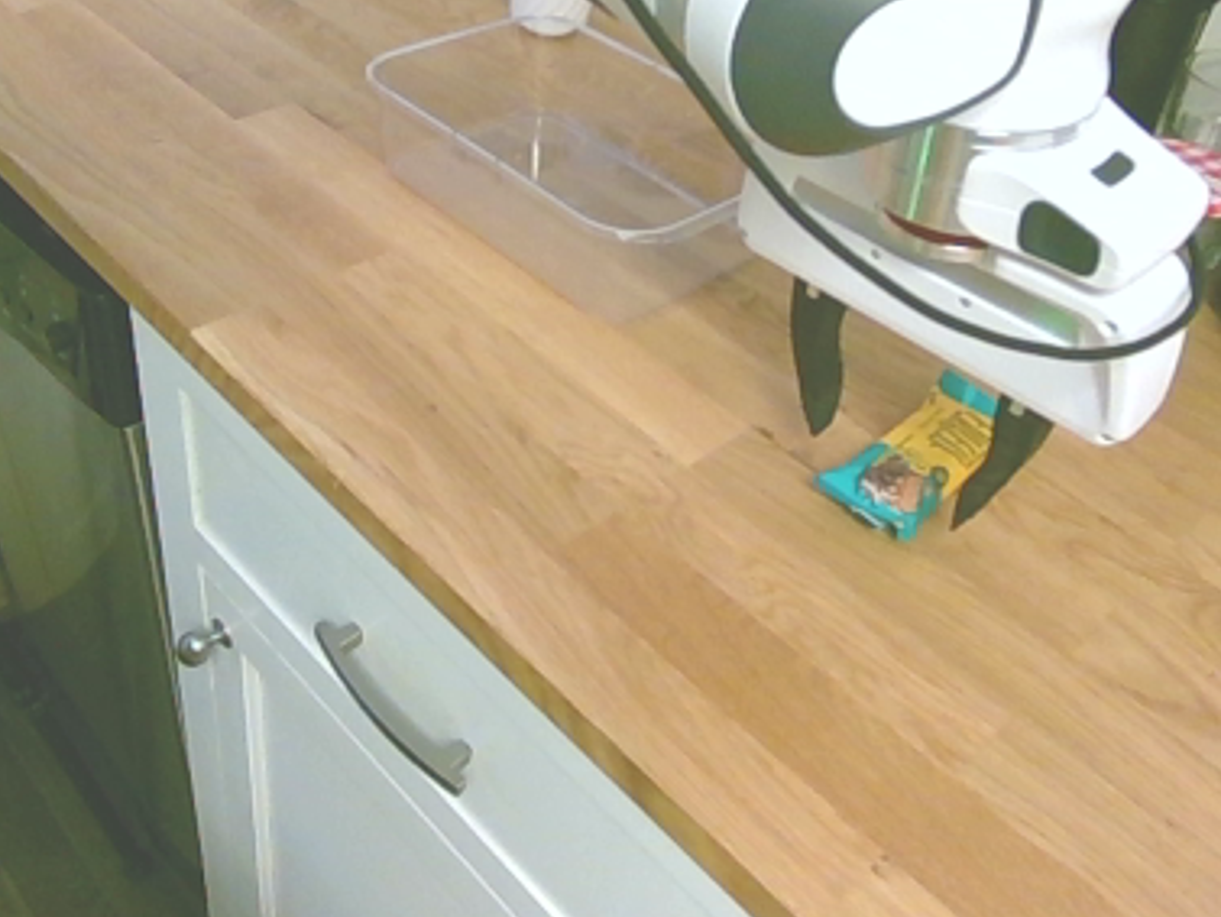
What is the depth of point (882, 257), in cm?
53.2
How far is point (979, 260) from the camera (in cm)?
49.7
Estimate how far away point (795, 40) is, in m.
0.365
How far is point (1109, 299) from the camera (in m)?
0.449
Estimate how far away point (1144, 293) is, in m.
0.453
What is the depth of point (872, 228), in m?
0.532
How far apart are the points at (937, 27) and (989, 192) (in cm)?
9.9
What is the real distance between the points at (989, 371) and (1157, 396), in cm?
6.4
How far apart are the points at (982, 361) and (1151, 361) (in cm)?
7.0
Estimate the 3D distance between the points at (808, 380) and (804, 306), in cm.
4.3
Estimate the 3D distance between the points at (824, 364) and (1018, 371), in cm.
11.3
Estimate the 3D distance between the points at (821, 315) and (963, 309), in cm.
8.7
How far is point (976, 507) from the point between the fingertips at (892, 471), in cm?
5.5
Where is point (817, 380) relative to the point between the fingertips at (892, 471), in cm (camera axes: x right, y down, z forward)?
-3.8, -4.5, -0.5
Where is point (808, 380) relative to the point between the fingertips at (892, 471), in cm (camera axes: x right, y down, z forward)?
-4.1, -4.5, 0.0
